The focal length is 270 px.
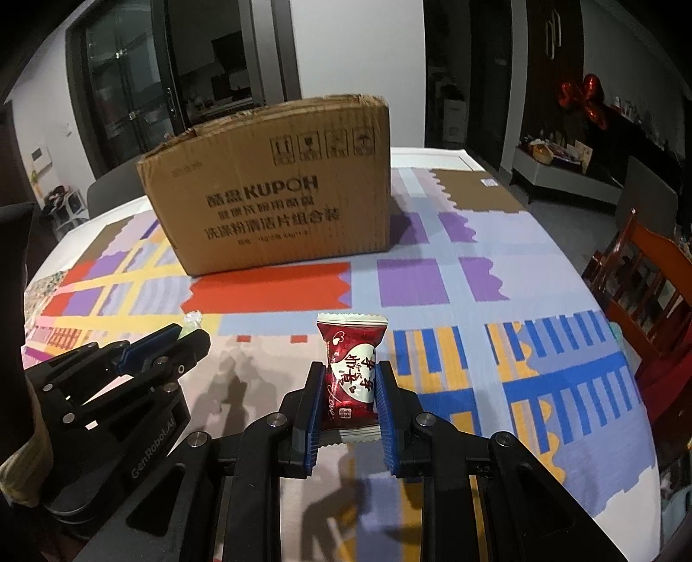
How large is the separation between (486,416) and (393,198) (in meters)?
0.31

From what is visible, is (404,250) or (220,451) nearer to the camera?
(220,451)

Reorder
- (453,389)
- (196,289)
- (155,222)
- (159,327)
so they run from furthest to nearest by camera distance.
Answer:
(155,222), (196,289), (159,327), (453,389)

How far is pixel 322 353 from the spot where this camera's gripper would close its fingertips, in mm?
81

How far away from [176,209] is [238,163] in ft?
0.27

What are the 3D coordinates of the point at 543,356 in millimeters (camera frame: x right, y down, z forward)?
(167, 51, 181)

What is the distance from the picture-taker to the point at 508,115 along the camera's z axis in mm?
1743

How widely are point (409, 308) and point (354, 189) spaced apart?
11.4cm

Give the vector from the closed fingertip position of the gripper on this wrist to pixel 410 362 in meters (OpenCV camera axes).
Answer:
(0.045, 0.012, 0.066)

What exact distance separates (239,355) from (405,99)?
133.7 centimetres

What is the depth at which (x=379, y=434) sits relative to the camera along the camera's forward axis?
107mm

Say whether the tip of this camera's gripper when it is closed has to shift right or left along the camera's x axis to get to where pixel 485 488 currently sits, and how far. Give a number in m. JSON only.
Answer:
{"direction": "right", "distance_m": 0.037}

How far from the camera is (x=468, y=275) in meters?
0.25

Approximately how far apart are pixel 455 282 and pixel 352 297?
100mm

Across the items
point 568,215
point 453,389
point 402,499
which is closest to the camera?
point 402,499

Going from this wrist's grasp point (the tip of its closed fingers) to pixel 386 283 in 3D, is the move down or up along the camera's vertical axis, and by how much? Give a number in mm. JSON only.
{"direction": "up", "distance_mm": 50}

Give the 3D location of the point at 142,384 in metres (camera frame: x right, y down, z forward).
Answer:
(-0.090, 0.038, 0.085)

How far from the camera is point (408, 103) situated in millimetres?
1025

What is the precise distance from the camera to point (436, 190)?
379 millimetres

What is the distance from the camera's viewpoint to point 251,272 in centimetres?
27.7

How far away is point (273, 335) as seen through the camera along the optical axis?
22.0cm

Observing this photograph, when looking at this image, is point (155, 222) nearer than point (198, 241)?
No

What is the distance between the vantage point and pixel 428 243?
0.940 feet

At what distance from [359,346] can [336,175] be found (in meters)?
0.15

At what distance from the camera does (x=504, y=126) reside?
188.1 centimetres

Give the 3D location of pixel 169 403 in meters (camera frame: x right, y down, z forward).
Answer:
(-0.071, 0.042, 0.081)

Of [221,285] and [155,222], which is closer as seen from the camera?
[221,285]
